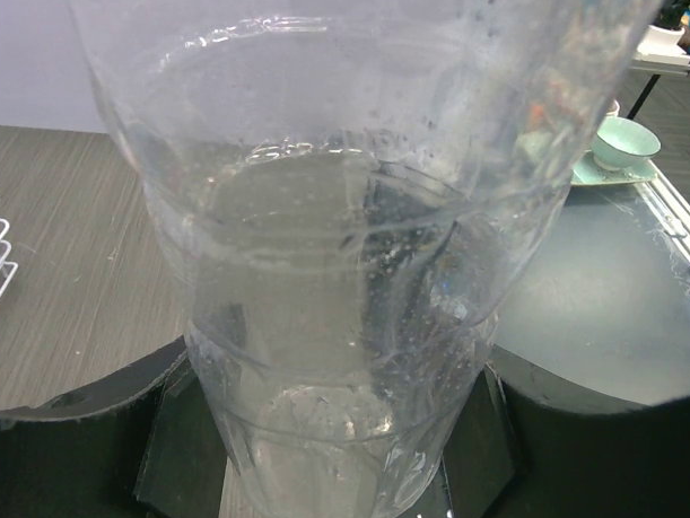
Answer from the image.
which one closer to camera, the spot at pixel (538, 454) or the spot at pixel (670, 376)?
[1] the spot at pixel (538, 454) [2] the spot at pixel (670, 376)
[1]
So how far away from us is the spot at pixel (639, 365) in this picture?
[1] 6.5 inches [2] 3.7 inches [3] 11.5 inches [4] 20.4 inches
[4]
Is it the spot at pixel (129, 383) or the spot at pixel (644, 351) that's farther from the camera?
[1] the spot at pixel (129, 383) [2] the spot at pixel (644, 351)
[2]
